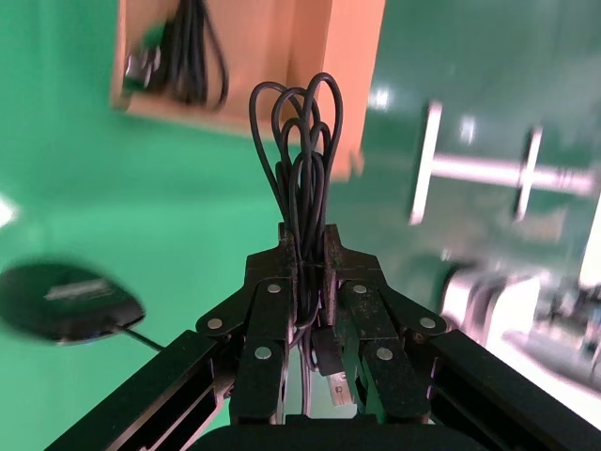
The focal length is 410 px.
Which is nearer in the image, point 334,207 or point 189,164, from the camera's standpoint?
point 189,164

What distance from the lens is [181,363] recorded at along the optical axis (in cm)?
8.7

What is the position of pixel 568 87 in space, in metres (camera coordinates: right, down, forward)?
(0.503, -0.259, 0.793)

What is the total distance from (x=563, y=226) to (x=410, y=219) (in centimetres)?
51.6

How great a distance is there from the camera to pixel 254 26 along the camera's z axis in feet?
1.33

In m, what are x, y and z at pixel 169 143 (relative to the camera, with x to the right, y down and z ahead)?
(-0.122, -0.076, 0.374)

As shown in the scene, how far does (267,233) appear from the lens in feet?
1.48

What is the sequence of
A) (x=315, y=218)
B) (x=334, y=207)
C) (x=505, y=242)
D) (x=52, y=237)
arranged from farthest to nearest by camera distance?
(x=505, y=242)
(x=334, y=207)
(x=52, y=237)
(x=315, y=218)

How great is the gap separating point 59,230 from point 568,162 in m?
0.92

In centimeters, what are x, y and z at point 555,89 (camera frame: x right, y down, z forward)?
(46.3, -24.7, 76.6)

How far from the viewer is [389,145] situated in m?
0.54

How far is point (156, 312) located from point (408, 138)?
0.39 meters

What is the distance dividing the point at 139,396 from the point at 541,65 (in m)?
0.84

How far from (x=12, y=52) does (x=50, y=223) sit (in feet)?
0.43

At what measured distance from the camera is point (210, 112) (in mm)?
391

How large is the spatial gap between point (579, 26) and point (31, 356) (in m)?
0.98

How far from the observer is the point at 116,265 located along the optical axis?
36.5 centimetres

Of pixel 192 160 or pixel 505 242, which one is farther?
pixel 505 242

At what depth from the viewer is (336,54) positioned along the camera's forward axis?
422mm

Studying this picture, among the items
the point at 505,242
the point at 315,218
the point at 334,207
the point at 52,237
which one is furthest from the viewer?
the point at 505,242

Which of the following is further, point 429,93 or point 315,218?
point 429,93

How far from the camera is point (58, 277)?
31.9cm

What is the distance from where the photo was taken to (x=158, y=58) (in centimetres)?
35.1
